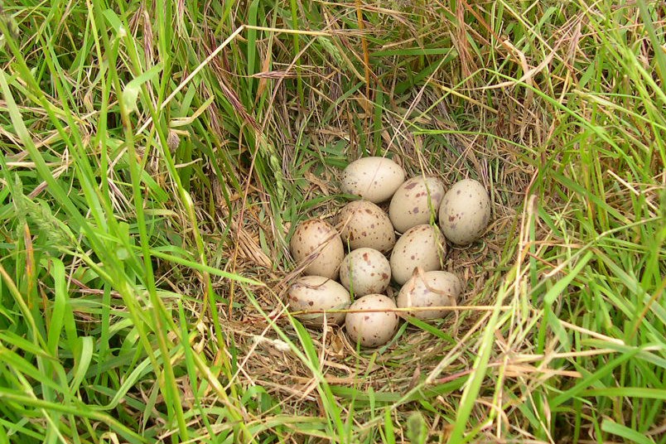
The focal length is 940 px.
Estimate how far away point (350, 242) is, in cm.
54.1
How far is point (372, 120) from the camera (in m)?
0.553
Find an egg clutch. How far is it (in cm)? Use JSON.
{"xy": [381, 243], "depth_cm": 54.2}
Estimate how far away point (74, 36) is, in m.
0.503
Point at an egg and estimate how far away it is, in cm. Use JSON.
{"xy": [465, 212], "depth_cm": 51.3}
